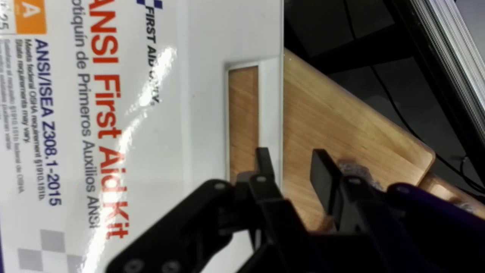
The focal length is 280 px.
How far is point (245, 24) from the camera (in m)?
0.203
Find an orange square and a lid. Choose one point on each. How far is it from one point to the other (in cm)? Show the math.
Orange square: at (30, 22), depth: about 19.2 cm
Lid: at (159, 143), depth: about 20.9 cm
Gap in the image plane: about 11.8 cm
Depth gap = 20.9 - 19.2 = 1.7 cm
Straight-line distance = sqrt(gap in the image plane^2 + depth gap^2) = sqrt(11.8^2 + 1.7^2) = 11.9 cm
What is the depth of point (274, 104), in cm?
21.1
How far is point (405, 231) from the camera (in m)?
0.088
